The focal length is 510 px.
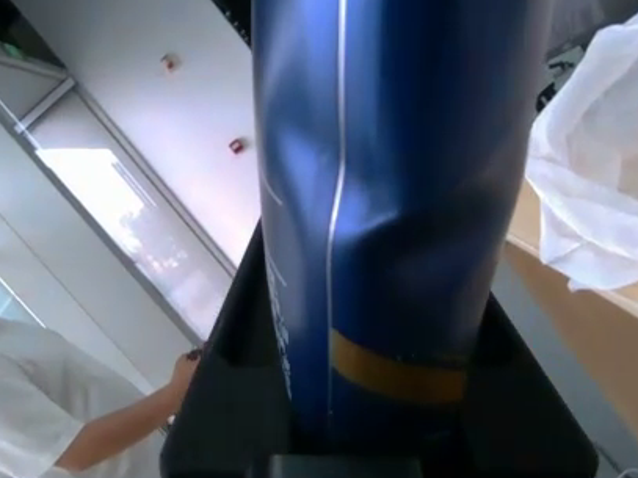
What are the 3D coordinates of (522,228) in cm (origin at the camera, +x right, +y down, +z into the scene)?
(27.3, -1.5, 69.5)

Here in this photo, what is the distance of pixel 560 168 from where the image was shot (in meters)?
0.54

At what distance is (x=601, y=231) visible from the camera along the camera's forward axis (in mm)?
475

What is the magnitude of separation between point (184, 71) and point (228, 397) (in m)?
3.05

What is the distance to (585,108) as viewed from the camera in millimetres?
550

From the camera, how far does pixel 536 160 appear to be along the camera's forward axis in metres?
0.55

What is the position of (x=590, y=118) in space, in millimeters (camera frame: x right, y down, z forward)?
(293, -131, 556)

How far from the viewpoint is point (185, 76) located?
9.427ft

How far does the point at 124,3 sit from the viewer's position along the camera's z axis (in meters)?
2.81

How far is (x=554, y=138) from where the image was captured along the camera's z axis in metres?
0.54

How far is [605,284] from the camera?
42.8cm

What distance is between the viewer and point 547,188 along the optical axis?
533 mm

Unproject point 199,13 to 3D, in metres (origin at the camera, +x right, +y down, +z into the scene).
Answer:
(-0.675, -1.269, 2.831)

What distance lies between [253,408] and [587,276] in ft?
1.49
